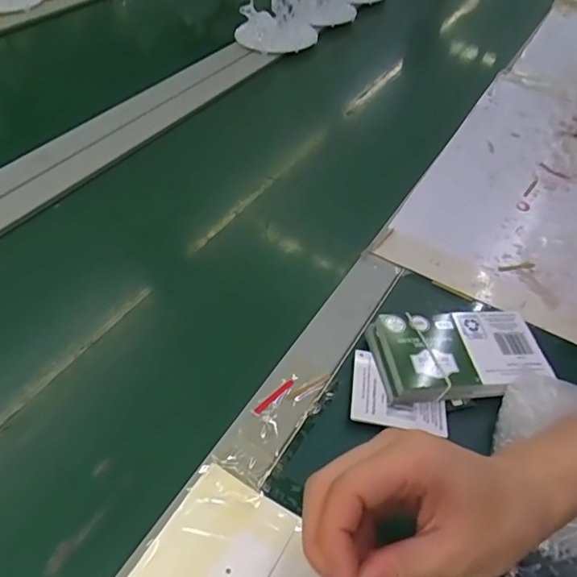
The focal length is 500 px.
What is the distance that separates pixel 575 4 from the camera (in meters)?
1.030

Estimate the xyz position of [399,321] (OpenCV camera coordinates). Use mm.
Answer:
(89, 27, 403)

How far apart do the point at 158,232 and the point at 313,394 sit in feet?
2.590

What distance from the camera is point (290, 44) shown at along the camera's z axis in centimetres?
73.6

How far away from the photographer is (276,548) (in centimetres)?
30.5

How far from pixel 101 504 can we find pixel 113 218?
569mm

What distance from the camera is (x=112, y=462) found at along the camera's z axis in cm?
100.9

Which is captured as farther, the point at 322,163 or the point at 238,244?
the point at 238,244

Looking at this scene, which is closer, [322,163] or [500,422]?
[500,422]

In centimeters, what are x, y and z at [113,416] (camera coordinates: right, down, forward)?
(-36.5, 26.6, 104.2)

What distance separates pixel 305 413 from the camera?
1.220ft

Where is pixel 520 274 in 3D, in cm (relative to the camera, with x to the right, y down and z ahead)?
(22.4, -1.4, 48.4)

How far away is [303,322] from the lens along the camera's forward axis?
4.255 feet

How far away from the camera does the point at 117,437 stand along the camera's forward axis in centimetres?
102.9

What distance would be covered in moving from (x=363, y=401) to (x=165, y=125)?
2.383ft

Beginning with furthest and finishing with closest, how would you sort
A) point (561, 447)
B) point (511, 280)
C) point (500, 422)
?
point (511, 280), point (500, 422), point (561, 447)

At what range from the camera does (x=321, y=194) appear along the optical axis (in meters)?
1.148

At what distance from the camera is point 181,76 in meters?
0.839

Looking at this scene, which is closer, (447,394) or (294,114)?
(447,394)

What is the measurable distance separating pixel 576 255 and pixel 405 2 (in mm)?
829

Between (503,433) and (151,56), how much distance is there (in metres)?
1.004

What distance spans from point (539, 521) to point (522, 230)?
351mm

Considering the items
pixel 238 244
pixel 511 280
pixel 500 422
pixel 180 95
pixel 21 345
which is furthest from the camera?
pixel 238 244
